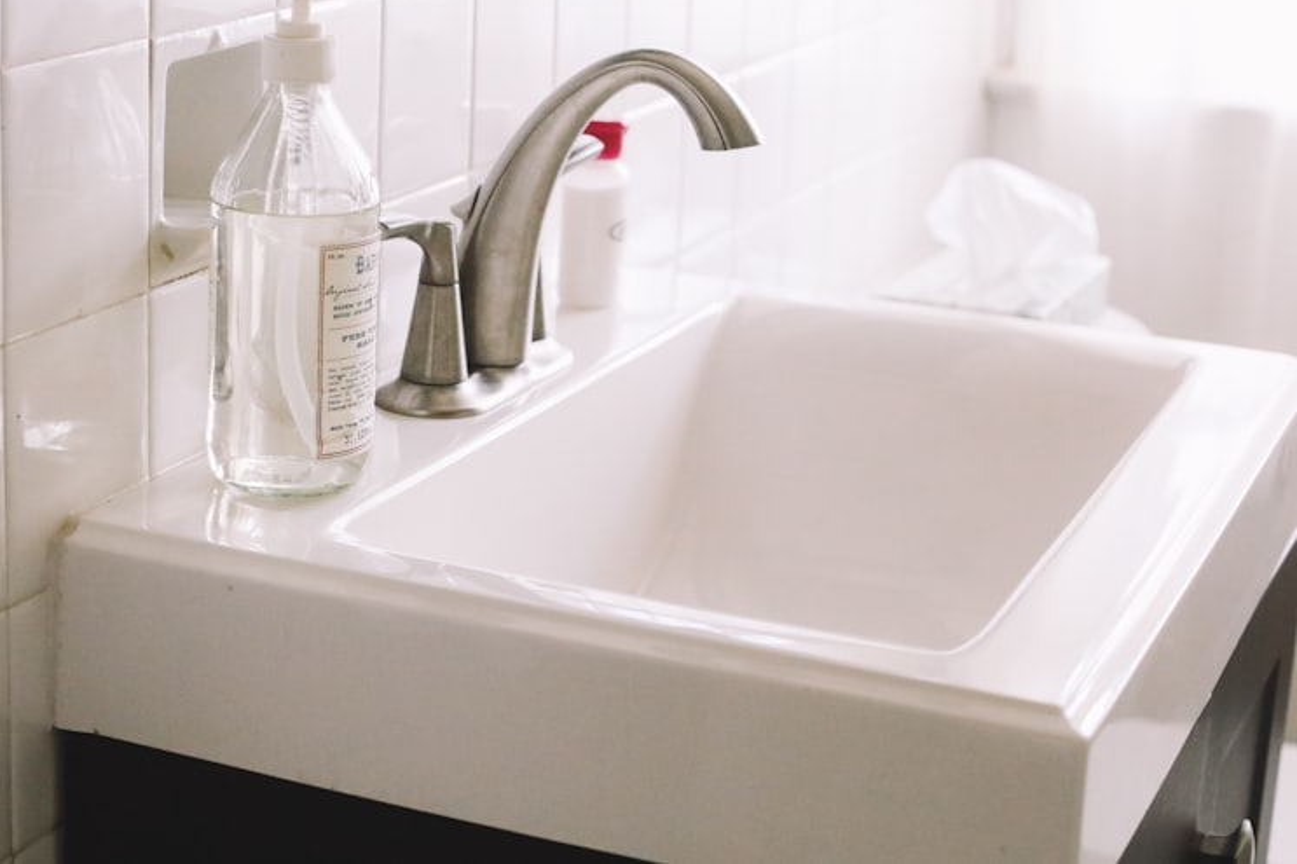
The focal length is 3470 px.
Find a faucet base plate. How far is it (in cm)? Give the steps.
Location: (475, 386)
Endpoints: (384, 411), (569, 358)
Size in the image = sqrt((569 - 384)**2 + (411 - 358)**2) = 192 px
Real size ~ 8.4 cm
Distance = focal length * real size / size in the image = 3470 * 8.4 / 192 = 151.8 cm
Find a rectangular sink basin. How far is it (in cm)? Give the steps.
Location: (802, 466)
Endpoints: (341, 529), (1158, 411)
Size in the image = sqrt((1158 - 341)**2 + (529 - 411)**2) = 825 px
Real size ~ 38.7 cm
Distance = focal length * real size / size in the image = 3470 * 38.7 / 825 = 162.8 cm
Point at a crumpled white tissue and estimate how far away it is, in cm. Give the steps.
Location: (1011, 246)
Endpoints: (927, 226), (1107, 271)
Size in the image = sqrt((1107 - 927)**2 + (271 - 226)**2) = 186 px
Real size ~ 12.2 cm
Distance = focal length * real size / size in the image = 3470 * 12.2 / 186 = 227.6 cm
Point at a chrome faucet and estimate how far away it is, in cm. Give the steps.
Location: (501, 243)
Endpoints: (397, 411), (665, 54)
Size in the image = sqrt((665 - 397)**2 + (411 - 54)**2) = 446 px
Real size ~ 19.6 cm
Distance = focal length * real size / size in the image = 3470 * 19.6 / 446 = 152.5 cm
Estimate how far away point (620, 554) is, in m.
1.60
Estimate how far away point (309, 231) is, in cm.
136.3
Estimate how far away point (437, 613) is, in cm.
128.4
